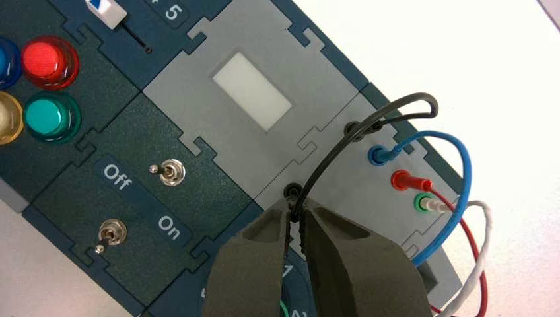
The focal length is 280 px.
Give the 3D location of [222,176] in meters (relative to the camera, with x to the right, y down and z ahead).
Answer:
(-0.037, 0.012, 0.183)

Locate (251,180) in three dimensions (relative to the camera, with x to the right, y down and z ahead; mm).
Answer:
(-17, 15, 184)

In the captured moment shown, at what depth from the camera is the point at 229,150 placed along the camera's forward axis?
0.18 m

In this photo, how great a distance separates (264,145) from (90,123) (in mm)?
111

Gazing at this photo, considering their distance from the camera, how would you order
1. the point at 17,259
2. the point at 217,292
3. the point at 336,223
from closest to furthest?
the point at 217,292 < the point at 336,223 < the point at 17,259

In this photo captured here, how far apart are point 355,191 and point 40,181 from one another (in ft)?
0.67

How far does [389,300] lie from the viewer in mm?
70

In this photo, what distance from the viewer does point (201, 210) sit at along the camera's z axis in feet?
0.60

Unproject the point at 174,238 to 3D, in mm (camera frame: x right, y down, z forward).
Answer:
(-68, 53, 182)

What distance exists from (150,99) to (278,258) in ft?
0.48

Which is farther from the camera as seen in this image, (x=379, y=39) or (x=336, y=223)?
(x=379, y=39)

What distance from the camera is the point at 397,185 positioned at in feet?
0.62

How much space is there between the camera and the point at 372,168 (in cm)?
18.9

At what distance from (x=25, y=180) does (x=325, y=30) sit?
21.7cm

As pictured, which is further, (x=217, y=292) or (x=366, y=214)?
(x=366, y=214)

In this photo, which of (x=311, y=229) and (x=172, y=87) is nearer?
(x=311, y=229)

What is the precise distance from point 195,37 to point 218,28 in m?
0.02

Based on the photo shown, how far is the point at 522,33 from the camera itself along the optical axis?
28.1 cm

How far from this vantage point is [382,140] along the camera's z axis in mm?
188

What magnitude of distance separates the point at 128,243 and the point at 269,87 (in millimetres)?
137

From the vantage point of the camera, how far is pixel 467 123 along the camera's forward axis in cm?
27.8

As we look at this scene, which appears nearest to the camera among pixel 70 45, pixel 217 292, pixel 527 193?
pixel 217 292

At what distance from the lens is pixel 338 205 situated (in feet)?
0.62
